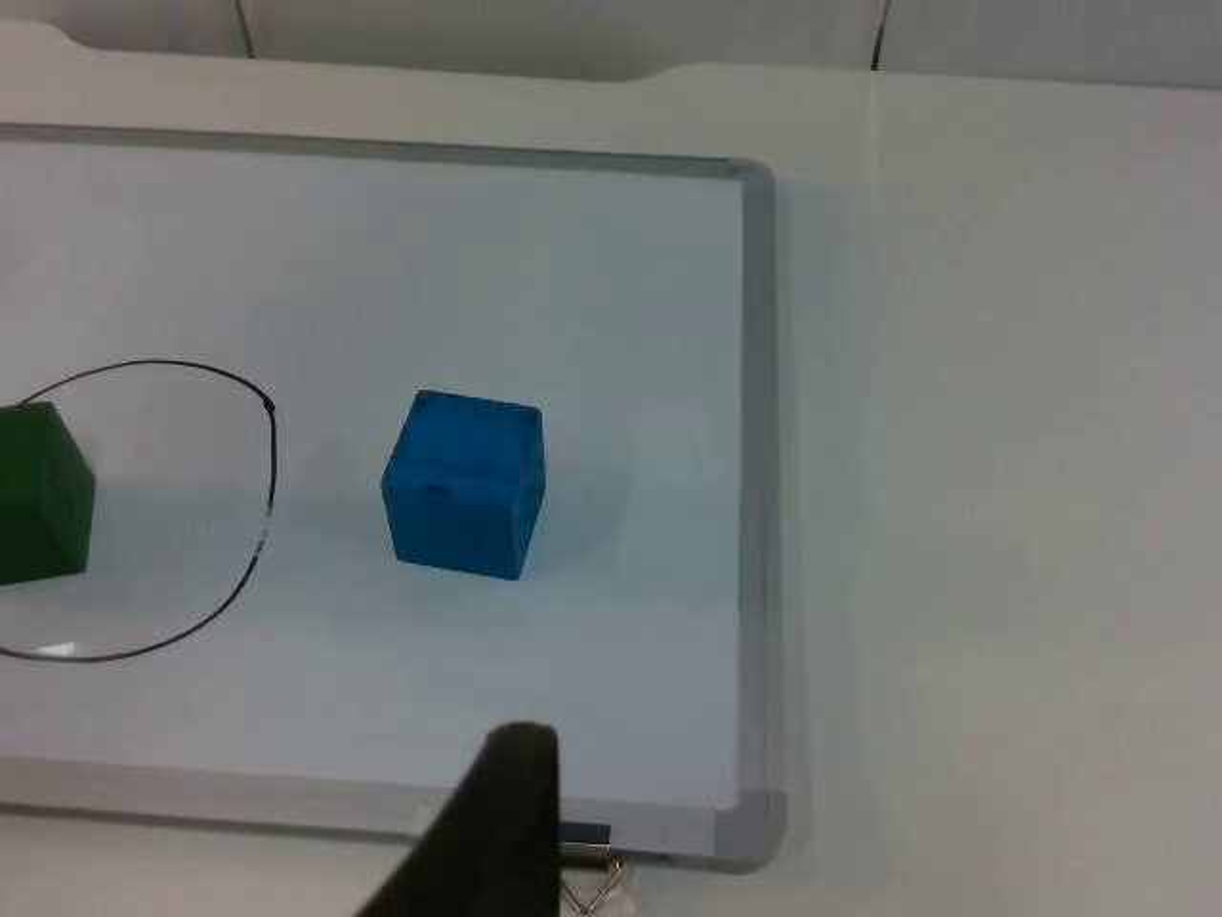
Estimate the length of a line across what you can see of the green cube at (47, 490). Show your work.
Physical size ≈ 6.7 cm
Endpoints: (47, 404), (47, 577)
Size in pixels = 577 − 404 = 173 px
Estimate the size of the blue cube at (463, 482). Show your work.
Physical size ≈ 6.9 cm
Endpoints: (449, 569), (478, 397)
Size in pixels = √((478 − 449)² + (569 − 397)²) = 174 px
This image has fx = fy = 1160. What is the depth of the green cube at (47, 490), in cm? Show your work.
Distance from the camera = focal length × physical size / size in pixels = 1160 × 6.7 / 173 = 44.9 cm
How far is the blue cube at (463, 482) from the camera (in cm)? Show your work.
Distance from the camera = focal length × physical size / size in pixels = 1160 × 6.9 / 174 = 46.0 cm
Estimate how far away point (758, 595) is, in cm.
45.7
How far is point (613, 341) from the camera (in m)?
0.548
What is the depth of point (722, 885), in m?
0.387
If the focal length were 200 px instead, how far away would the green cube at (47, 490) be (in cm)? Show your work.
Distance from the camera = focal length × physical size / size in pixels = 200 × 6.7 / 173 = 7.7 cm
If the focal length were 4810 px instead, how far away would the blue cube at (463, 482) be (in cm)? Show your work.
Distance from the camera = focal length × physical size / size in pixels = 4810 × 6.9 / 174 = 190.7 cm
